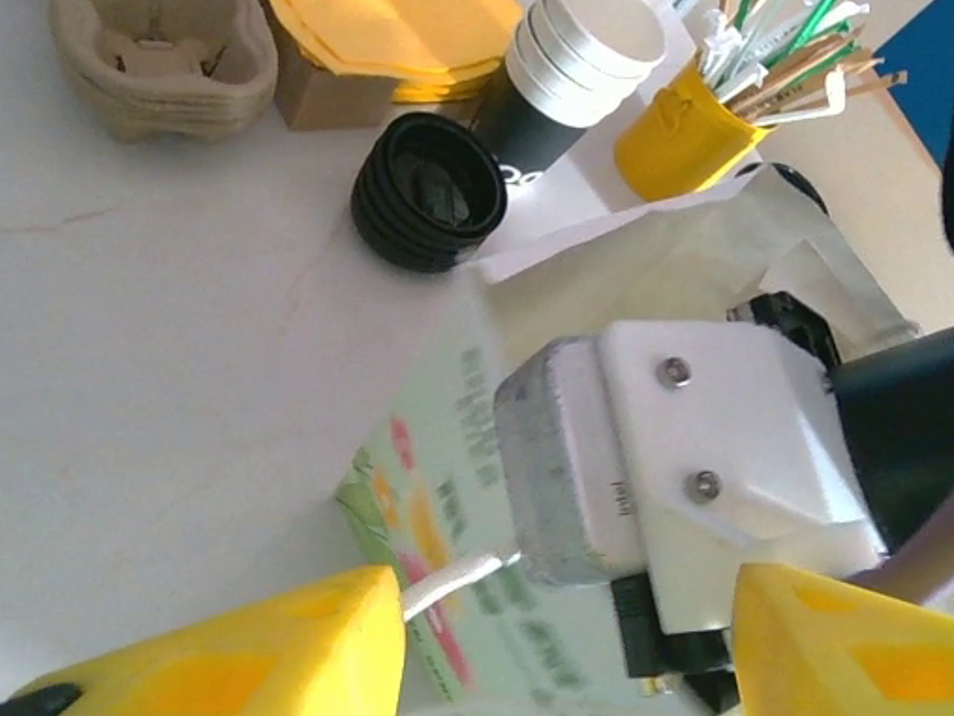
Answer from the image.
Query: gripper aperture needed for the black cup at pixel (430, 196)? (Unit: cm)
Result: 8.3 centimetres
